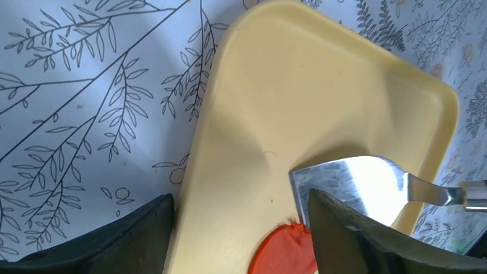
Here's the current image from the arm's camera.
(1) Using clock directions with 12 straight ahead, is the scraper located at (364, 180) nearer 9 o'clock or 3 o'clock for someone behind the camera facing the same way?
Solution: 3 o'clock.
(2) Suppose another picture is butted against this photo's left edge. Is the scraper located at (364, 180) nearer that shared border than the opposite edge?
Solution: No.
